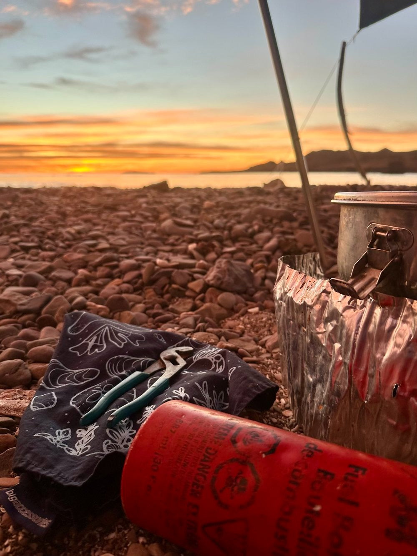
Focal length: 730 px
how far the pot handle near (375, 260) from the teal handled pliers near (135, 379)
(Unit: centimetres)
Approx. 24.9cm
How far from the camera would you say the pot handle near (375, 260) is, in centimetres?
Approx. 61.8cm
